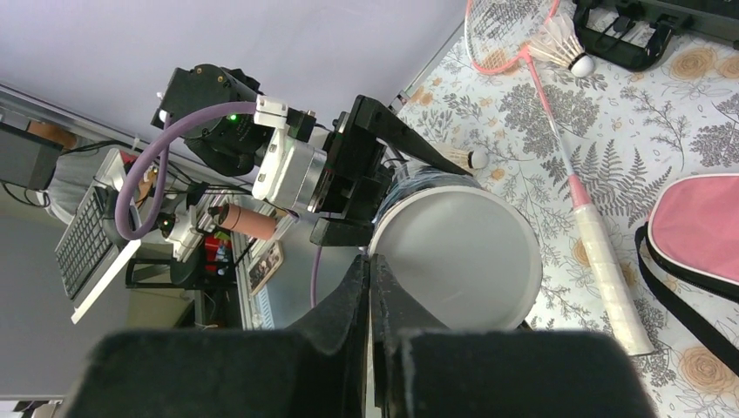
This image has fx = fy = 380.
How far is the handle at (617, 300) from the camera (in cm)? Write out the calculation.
Actual size ≈ 15.9 cm
Edge pixels: (579, 207), (639, 354)
Apparent size = sqrt((639 - 579)^2 + (354 - 207)^2) = 159 px
Distance = focal length * actual size / apparent size = 380 * 15.9 / 159 = 38.0 cm
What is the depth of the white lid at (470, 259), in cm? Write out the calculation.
Actual size ≈ 7.0 cm
Edge pixels: (408, 197), (526, 315)
Apparent size = sqrt((526 - 408)^2 + (315 - 197)^2) = 167 px
Distance = focal length * actual size / apparent size = 380 * 7.0 / 167 = 15.9 cm
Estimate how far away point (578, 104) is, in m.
0.503
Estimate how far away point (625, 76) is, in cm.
47.0
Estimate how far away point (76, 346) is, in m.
1.812
